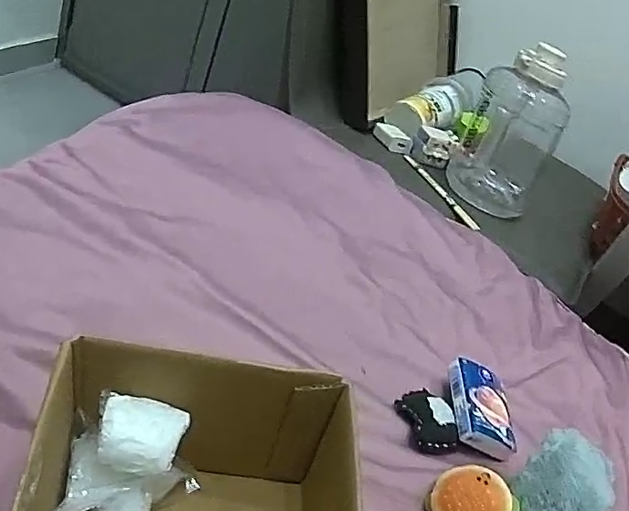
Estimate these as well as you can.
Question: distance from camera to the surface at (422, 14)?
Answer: 40.1 in

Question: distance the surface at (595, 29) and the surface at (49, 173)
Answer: 34.2 in

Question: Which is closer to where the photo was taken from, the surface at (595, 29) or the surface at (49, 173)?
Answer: the surface at (49, 173)

